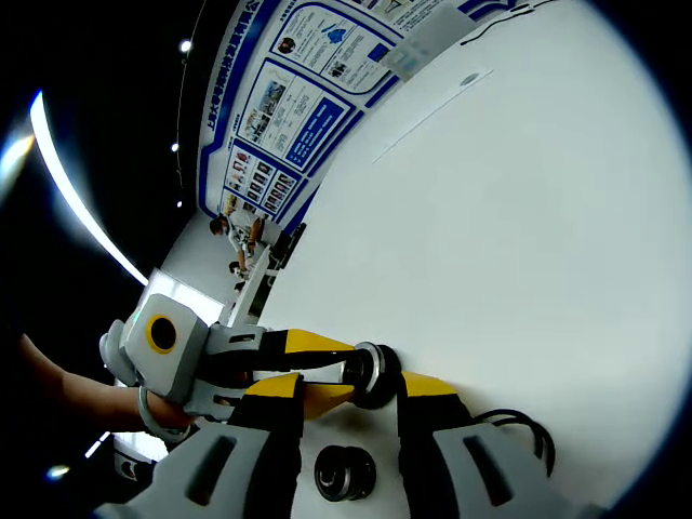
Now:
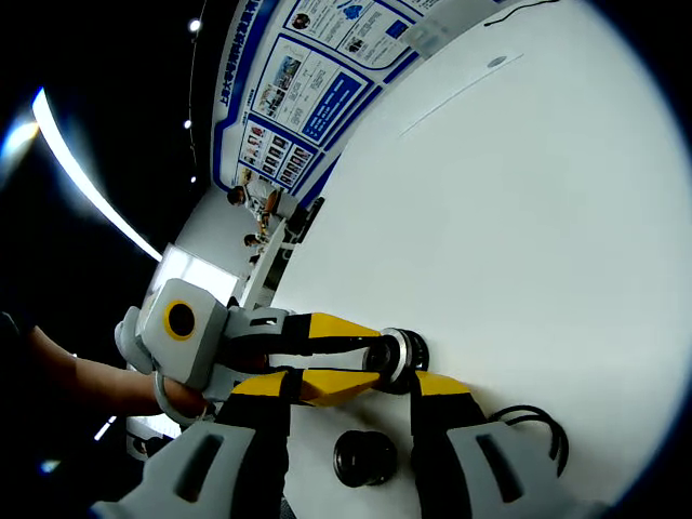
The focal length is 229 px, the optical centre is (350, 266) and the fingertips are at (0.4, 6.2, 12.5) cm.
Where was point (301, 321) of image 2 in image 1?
[277, 337]
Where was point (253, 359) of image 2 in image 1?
[233, 375]
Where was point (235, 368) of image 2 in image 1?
[215, 383]
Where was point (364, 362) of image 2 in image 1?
[341, 375]
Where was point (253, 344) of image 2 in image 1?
[232, 360]
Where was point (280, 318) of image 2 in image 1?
[258, 334]
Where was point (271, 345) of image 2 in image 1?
[250, 361]
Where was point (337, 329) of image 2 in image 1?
[313, 344]
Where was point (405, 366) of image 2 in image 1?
[379, 377]
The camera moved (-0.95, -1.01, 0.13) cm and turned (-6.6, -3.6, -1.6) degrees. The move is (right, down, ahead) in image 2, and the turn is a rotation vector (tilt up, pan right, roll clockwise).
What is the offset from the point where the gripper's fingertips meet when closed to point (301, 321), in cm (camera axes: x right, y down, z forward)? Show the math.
Same point in image 1: (277, 337)
Lens distortion: too large to triangulate
Depth by eye ≈ 15.5 cm
Right of the camera ≈ -3.5 cm
Down from the camera ≈ 3.9 cm
From the fingertips = (right, down, depth) − fingertips = (-3.5, 3.9, 15.5) − (0.4, 6.2, 12.5) = (-3.9, -2.3, 3.0) cm
Is that point where the fingertips would close? no
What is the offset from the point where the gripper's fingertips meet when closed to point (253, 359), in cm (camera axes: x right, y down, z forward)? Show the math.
Same point in image 1: (233, 375)
Lens distortion: too large to triangulate
Depth by eye ≈ 16.6 cm
Right of the camera ≈ -8.0 cm
Down from the camera ≈ 7.7 cm
From the fingertips = (right, down, depth) − fingertips = (-8.0, 7.7, 16.6) − (0.4, 6.2, 12.5) = (-8.4, 1.5, 4.1) cm
Is that point where the fingertips would close? no
